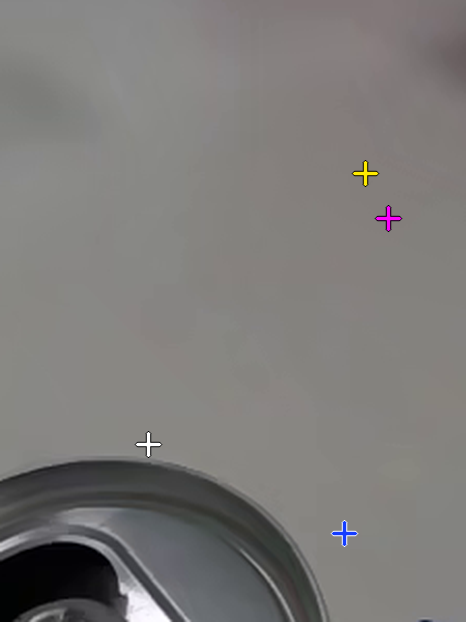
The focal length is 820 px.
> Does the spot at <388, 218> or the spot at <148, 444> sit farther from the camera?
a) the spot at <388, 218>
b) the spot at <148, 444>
a) the spot at <388, 218>
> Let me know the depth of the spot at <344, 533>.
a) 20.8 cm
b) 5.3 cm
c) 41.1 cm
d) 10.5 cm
a) 20.8 cm
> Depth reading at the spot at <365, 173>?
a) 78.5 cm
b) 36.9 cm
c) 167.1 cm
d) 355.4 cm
b) 36.9 cm
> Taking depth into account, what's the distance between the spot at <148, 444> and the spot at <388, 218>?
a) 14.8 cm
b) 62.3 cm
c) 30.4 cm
a) 14.8 cm
